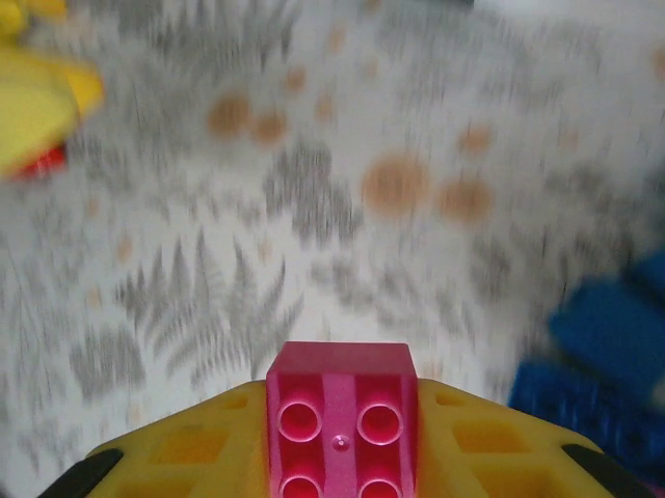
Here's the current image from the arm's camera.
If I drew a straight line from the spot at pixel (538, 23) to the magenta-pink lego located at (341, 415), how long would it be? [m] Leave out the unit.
0.263
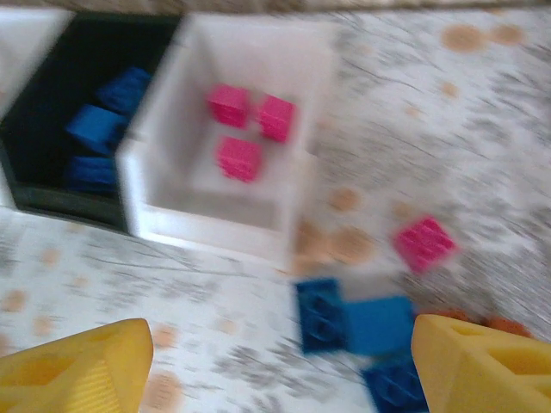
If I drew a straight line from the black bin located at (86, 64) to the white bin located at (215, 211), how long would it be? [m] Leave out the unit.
0.188
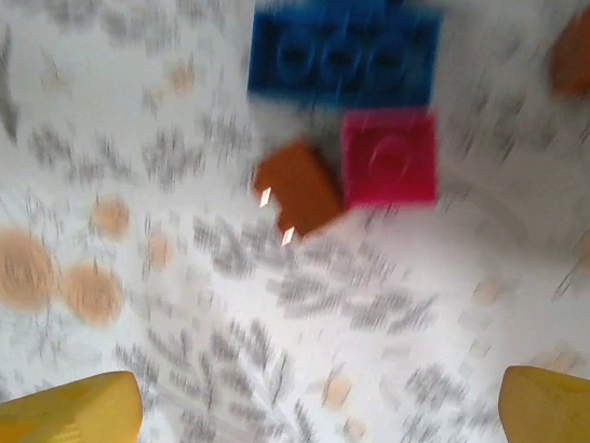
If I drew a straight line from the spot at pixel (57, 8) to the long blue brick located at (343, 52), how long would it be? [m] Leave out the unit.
0.133
